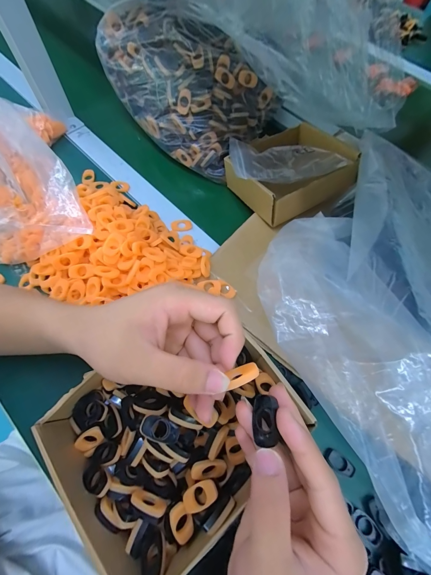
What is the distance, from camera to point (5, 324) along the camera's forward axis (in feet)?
0.737

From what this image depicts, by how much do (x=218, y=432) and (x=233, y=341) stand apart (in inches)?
4.08

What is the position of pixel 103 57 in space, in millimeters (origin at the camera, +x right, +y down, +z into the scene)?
(-181, -370, 422)

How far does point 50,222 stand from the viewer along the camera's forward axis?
329mm

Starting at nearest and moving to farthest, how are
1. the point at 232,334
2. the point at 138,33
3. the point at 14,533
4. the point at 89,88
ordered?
1. the point at 232,334
2. the point at 14,533
3. the point at 138,33
4. the point at 89,88

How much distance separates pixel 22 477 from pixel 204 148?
0.555m

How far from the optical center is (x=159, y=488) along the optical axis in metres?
0.246

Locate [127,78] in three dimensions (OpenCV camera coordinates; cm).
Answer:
(-14.0, -33.2, 41.6)

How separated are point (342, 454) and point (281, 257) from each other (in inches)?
9.18

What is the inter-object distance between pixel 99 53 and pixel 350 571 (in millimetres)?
653

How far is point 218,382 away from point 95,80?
0.642 m

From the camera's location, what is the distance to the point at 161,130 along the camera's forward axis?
0.435 meters

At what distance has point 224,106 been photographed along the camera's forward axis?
41.3cm

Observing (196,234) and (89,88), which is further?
(89,88)

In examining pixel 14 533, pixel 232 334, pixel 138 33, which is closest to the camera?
pixel 232 334

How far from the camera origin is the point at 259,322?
34.1cm

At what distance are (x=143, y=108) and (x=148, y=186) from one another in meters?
0.123

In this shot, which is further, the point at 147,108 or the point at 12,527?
the point at 147,108

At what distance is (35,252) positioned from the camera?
0.350 meters

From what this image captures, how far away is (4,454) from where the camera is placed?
0.391 m

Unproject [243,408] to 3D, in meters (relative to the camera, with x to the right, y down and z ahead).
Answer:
(0.020, 0.085, 0.185)

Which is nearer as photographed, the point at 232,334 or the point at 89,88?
the point at 232,334

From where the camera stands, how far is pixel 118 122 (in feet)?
1.738
